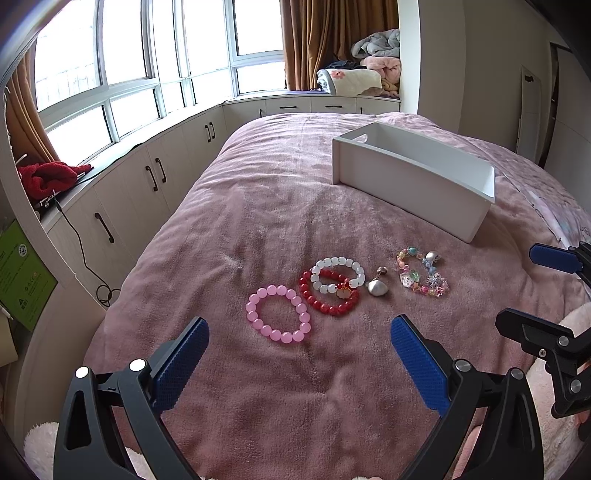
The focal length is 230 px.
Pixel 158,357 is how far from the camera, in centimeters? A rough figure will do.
7
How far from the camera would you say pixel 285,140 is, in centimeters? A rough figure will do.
60
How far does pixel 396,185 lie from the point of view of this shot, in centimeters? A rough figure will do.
34
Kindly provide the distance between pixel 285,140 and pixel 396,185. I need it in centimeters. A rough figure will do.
39
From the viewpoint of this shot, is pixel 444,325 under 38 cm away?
yes
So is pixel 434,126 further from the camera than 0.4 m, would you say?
yes
